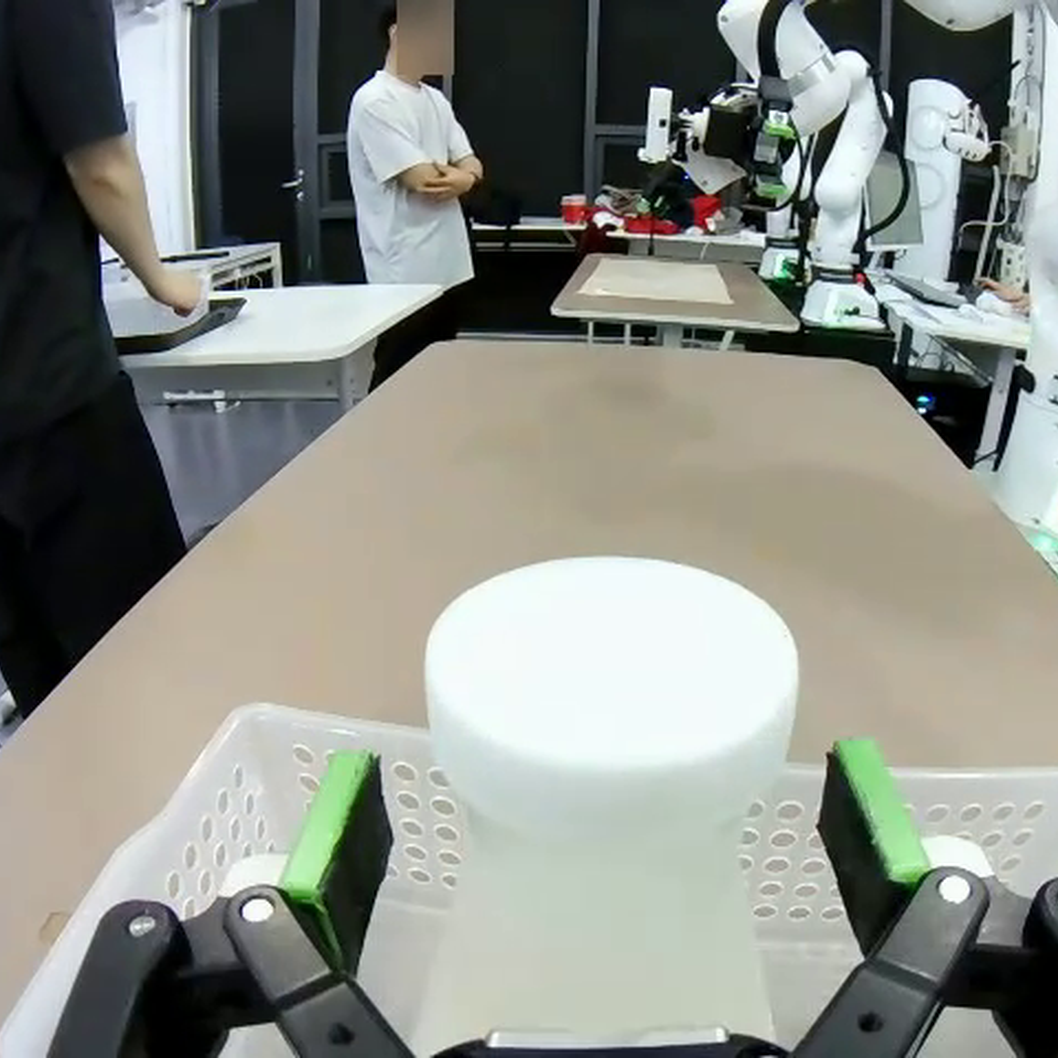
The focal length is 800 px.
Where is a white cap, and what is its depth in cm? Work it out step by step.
Position in the image: (613, 695)
Edges: (428, 697), (794, 697)
Apparent span = 794 - 428 = 366 px
Actual span ≈ 4.6 cm
Depth = focal length * actual span / apparent span = 800 * 4.6 / 366 = 10.1 cm
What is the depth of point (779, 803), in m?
0.224
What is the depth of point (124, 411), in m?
0.864
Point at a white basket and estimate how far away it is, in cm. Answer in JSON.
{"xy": [1043, 825], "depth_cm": 22.3}
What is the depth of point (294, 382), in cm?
118.7
